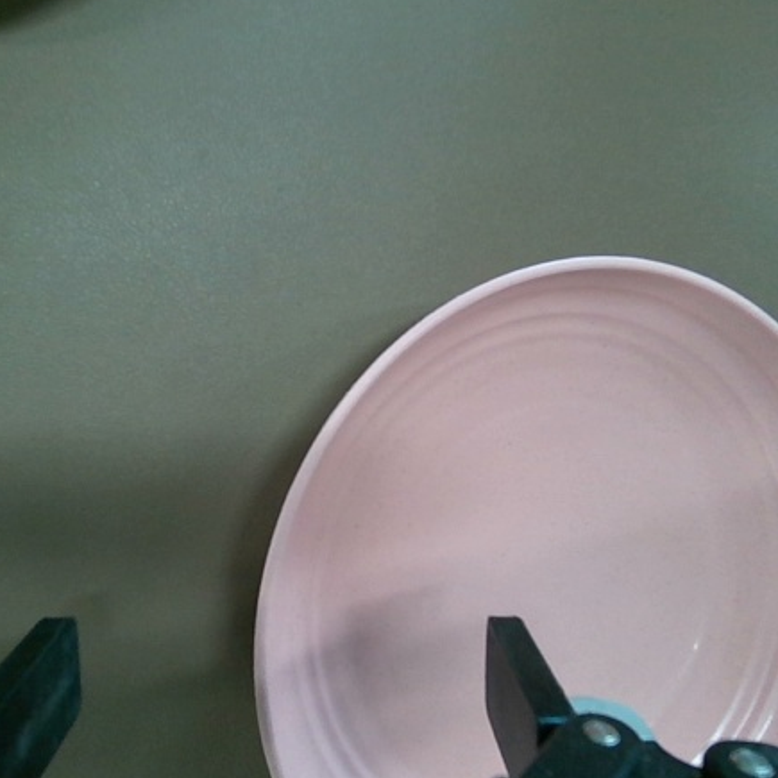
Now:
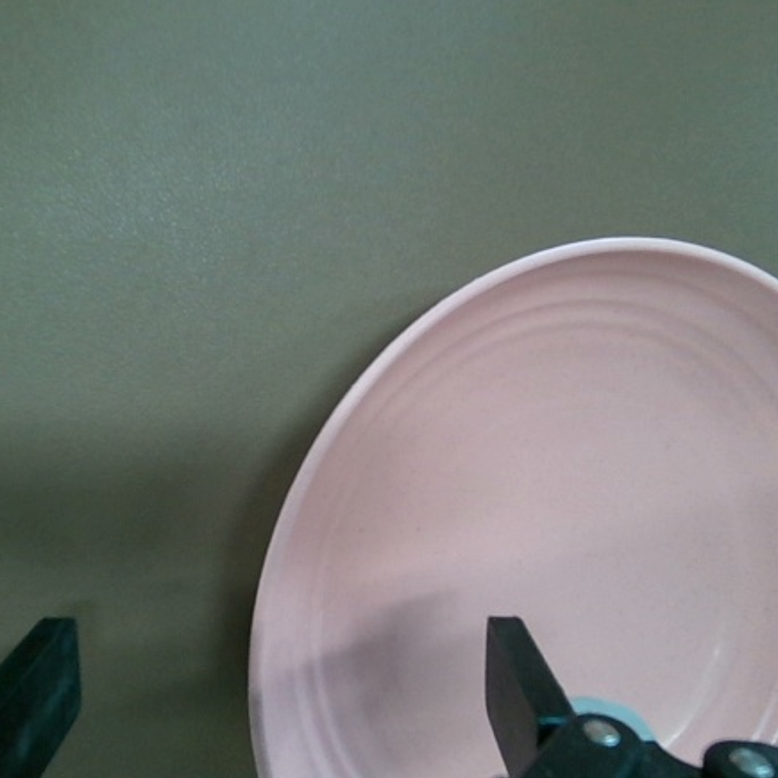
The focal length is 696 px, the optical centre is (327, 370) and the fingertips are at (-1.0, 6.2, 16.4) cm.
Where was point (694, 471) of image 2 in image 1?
[667, 471]
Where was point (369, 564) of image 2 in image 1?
[364, 558]
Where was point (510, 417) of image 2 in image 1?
[494, 421]
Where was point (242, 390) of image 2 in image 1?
[246, 397]
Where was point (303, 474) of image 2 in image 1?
[302, 474]
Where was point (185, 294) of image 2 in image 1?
[194, 310]
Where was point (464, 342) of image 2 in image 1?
[449, 352]
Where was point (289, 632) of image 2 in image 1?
[290, 624]
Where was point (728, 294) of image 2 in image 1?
[696, 308]
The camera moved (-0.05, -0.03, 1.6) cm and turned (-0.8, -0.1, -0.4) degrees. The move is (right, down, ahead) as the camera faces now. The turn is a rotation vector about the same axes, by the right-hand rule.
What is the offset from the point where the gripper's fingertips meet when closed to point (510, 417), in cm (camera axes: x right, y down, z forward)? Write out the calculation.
Same point in image 1: (494, 421)
Lens distortion: small, but there's too little parallax to triangulate reliably
Depth ≈ 18.7 cm
Right of the camera = (x − centre x) × depth / focal length = (510 − 327) × 18.7 / 696 = 4.9 cm
Down from the camera = (y − centre y) × depth / focal length = (417 − 370) × 18.7 / 696 = 1.3 cm
Offset = (right, down, depth) − fingertips = (4.9, 1.3, 18.7) − (-1.0, 6.2, 16.4) = (5.9, -4.9, 2.3) cm
Would closing now pinch that exact spot? no
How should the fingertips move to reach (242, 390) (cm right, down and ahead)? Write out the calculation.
Same point in image 1: (246, 397)
Lens distortion: small
Corrected for the turn = (246, 397) rotated by (0.8, 0.1, 0.4) degrees = (247, 387)
Shift in x = 247 − 242 = 5 px, too small to triangulate
Depth ≈ 17.1 cm
Right of the camera = (x − centre x) × depth / focal length = (242 − 327) × 17.1 / 696 = -2.1 cm
Down from the camera = (y − centre y) × depth / focal length = (390 − 370) × 17.1 / 696 = 0.5 cm
Offset = (right, down, depth) − fingertips = (-2.1, 0.5, 17.1) − (-1.0, 6.2, 16.4) = (-1.1, -5.7, 0.7) cm
Would closing now pinch that exact spot? no
